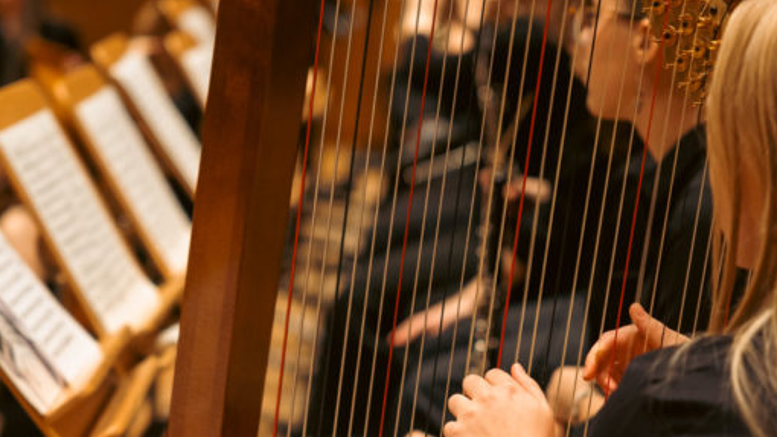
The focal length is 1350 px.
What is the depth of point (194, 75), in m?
4.572
